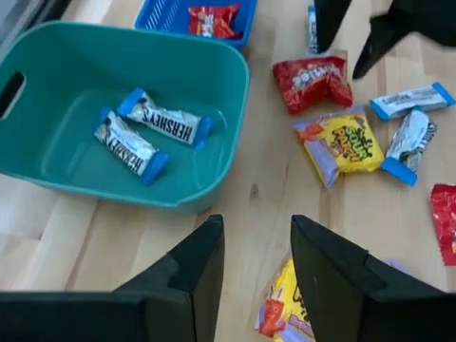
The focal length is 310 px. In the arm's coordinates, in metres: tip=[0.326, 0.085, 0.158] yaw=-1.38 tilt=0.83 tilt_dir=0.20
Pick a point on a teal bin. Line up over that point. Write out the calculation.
Teal bin: pixel (39, 157)
Where the gripper would land: (246, 289)
Error right in the image ≈ -0.195 m
Error up in the image ≈ 0.116 m
Image right, in the arm's axes = (cos(yaw), sin(yaw)) = (cos(-1.38), sin(-1.38)) = (0.190, -0.982)
Image up, in the arm's axes = (-sin(yaw), cos(yaw)) = (0.982, 0.190)
Move = error right * image right + error up * image up = -0.195 * (0.190, -0.982) + 0.116 * (0.982, 0.190) = (0.077, 0.214) m
Goal = tip + move = (0.326, 0.085) + (0.077, 0.214) = (0.403, 0.299) m
Distance to move = sqrt(0.077^2 + 0.214^2) = 0.227 m
Already lined up (within 0.02 m)? 0.227 >= 0.02, so no
